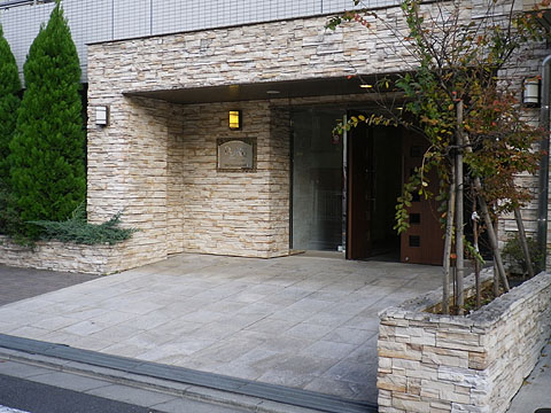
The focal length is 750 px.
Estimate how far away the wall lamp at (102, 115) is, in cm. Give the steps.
Opposite edges: (101, 105), (101, 126)
Physical size: about 27.2 cm
Size in pixels = 126 - 105 = 21 px
Depth = focal length * physical size / size in pixels = 750 * 27.2 / 21 = 971.4 cm
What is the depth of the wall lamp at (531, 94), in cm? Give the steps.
Opposite edges: (531, 78), (531, 107)
Physical size: about 27.5 cm
Size in pixels = 107 - 78 = 29 px
Depth = focal length * physical size / size in pixels = 750 * 27.5 / 29 = 711.2 cm
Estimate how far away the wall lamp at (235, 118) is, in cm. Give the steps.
Opposite edges: (234, 110), (234, 130)
Physical size: about 27.7 cm
Size in pixels = 130 - 110 = 20 px
Depth = focal length * physical size / size in pixels = 750 * 27.7 / 20 = 1038.8 cm
